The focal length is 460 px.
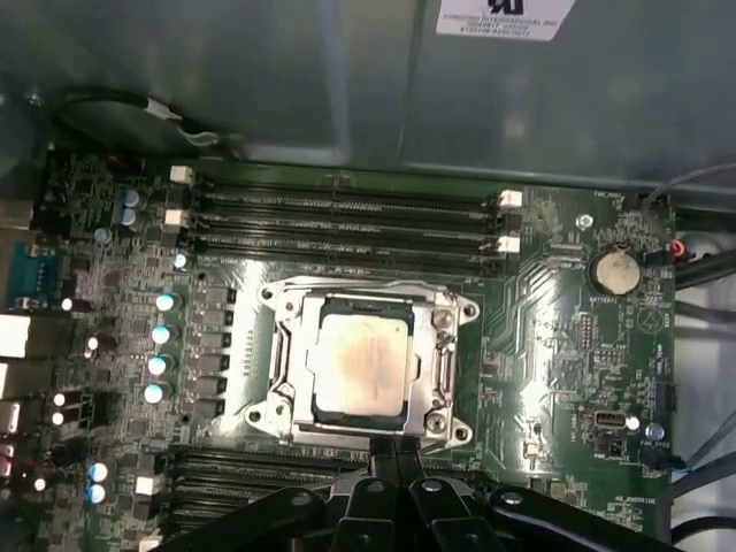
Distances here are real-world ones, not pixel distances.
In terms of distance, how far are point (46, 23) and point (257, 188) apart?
100 mm

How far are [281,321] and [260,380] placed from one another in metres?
0.029

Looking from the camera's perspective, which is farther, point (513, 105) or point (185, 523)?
point (185, 523)

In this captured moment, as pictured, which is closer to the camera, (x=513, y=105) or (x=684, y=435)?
(x=513, y=105)

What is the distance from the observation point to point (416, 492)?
0.374 ft

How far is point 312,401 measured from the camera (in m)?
0.203

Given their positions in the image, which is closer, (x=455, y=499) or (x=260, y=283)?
(x=455, y=499)

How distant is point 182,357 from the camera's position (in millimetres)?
210

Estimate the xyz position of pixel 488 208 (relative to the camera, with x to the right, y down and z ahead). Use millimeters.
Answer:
(57, -33, 211)

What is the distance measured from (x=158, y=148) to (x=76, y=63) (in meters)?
0.067

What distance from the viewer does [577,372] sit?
20.9 cm

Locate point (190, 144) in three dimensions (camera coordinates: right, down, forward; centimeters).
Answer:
(-8.0, -6.3, 20.8)

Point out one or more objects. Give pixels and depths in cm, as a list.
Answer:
- green motherboard (552,312): 21.1 cm
- cpu cover (443,346): 20.4 cm
- round coin battery (615,273): 20.7 cm

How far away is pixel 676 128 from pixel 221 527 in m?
0.185

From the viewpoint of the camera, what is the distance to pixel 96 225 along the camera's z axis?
21.8 centimetres

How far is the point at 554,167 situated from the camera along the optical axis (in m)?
0.202

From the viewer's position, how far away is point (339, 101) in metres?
0.162

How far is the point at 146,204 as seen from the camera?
0.218m
